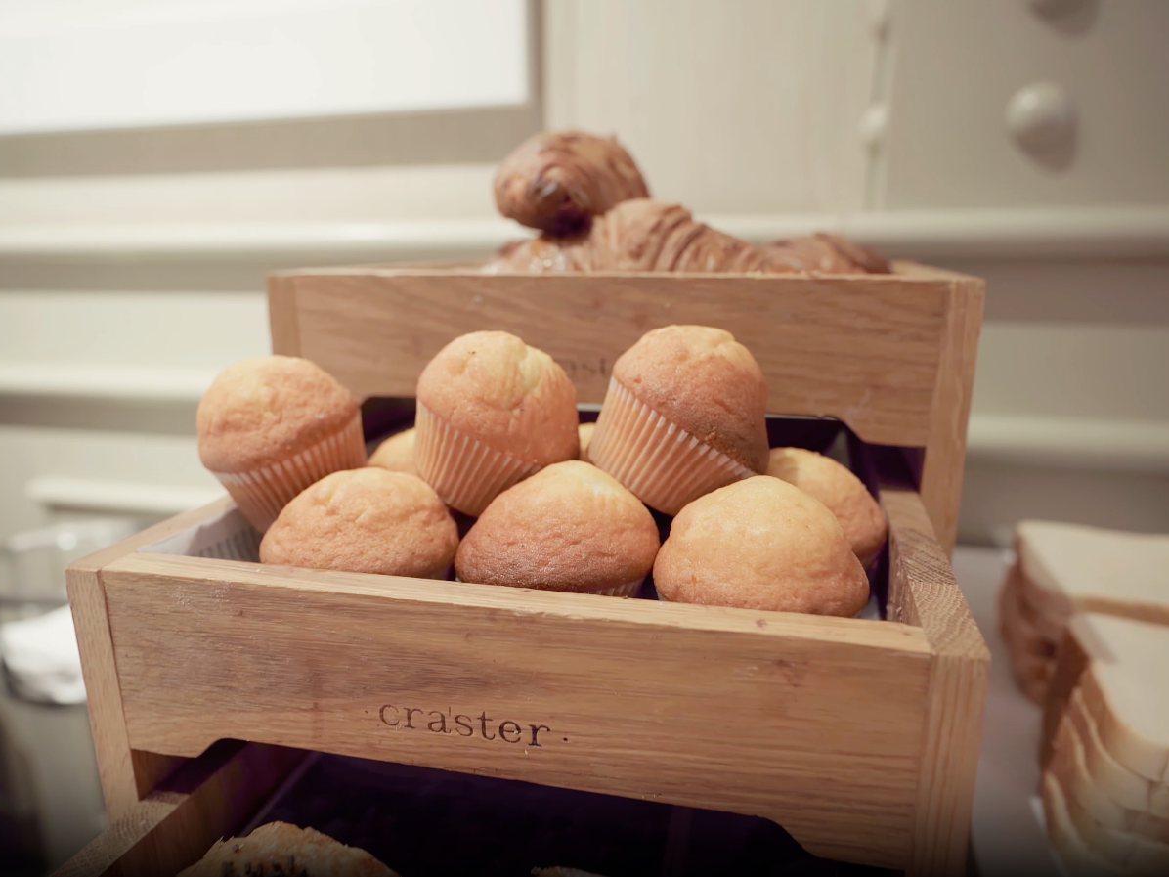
How much more remote from the camera is the glazed pastry @ column 565, row 181 than the muffin @ column 760, row 552 (cm)?

11.5

How much more remote from the camera is the wire basket @ column 35, row 606 than the fluted paper liner @ column 294, row 474 (cm)?

33.8

How much more remote from the camera is the spot at column 1025, row 229 than the spot at column 561, row 706 (cm)?

24.8

How much more remote from the camera is the spot at column 634, row 80 than the spot at column 430, row 672 (cm)?

31.1

Give me the direct distance from the wire basket @ column 35, row 606 to the glazed pastry @ column 565, row 181. Measure in cm.

52.1

